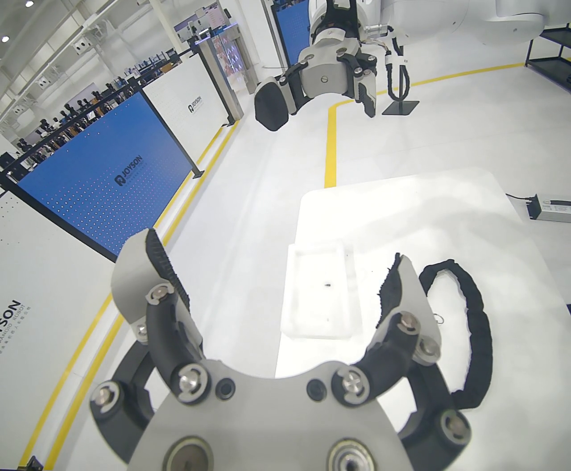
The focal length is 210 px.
Let me know the depth of the point at (x=464, y=85). Use meters. Reply in plain English. Answer: From where the picture was taken, the point at (x=464, y=85) is about 2.05m away.
Figure out whether the point at (x=161, y=144) or the lock seen at (x=476, y=320) is nearer the camera. Reply in plain English. Answer: Comparing the lock seen at (x=476, y=320) with the point at (x=161, y=144), the nearer to the camera is the lock seen at (x=476, y=320).
The point at (x=140, y=111) or the tray seen at (x=295, y=266): which one is farther away from the camera? Reply in plain English. Answer: In this photo, of the point at (x=140, y=111) and the tray seen at (x=295, y=266), the more distant one is the point at (x=140, y=111).
Which is the more faraway one, the table seen at (x=401, y=215) or the point at (x=90, y=374)? Reply in plain English. Answer: Comparing the table seen at (x=401, y=215) with the point at (x=90, y=374), the object at greater depth is the point at (x=90, y=374).
How far from the camera would you say the point at (x=123, y=185) is, in meters? Reply in plain English. Answer: Seen from the camera, the point at (x=123, y=185) lies at a depth of 1.94m.
